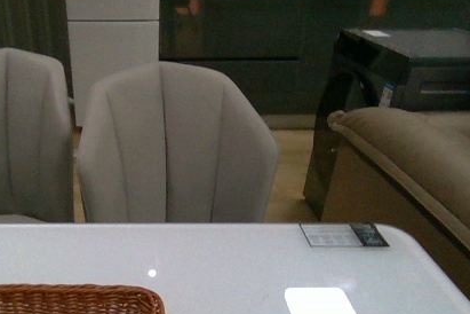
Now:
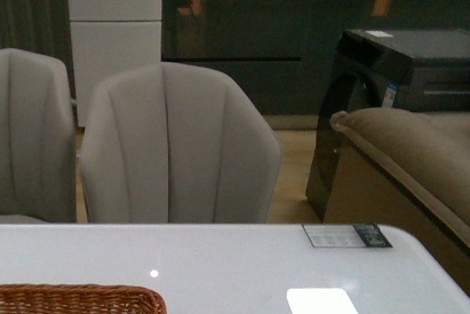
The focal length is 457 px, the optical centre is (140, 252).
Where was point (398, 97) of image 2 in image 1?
[395, 97]
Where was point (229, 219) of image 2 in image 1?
[227, 218]
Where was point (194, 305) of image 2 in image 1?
[193, 304]
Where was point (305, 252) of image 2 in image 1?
[303, 252]
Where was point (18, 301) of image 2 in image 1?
[16, 302]
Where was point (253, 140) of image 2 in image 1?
[251, 139]
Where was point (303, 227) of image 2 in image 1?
[300, 226]
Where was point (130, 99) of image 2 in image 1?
[128, 98]
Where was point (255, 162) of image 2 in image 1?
[253, 161]
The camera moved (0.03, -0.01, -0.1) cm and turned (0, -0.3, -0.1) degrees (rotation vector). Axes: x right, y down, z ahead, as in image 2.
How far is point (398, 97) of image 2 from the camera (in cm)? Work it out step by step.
Same point in image 1: (395, 97)
Lens distortion: small
With the camera's turn undone = (395, 97) rotated by (0, 0.3, 0.1) degrees = (398, 97)
Parallax in x = 398 - 398 = 0 px, too small to triangulate
Depth ≈ 160.3 cm
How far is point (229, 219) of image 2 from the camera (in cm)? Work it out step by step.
Same point in image 1: (227, 218)
Lens distortion: small
With the camera's turn undone = (227, 218) rotated by (0, 0.3, 0.1) degrees = (230, 218)
Parallax in x = 230 - 229 = 1 px, too small to triangulate
Depth ≈ 111.2 cm
